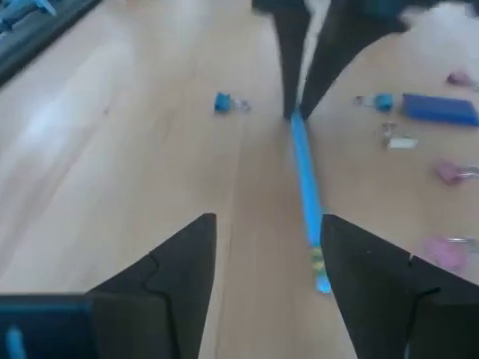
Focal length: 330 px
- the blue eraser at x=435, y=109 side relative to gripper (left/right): Right.
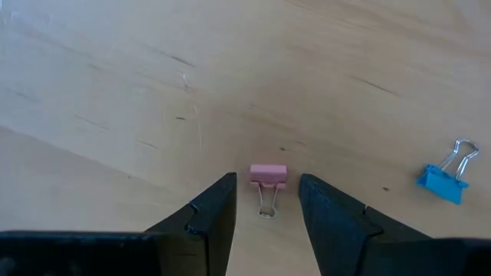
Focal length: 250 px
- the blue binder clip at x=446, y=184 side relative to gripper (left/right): Right.
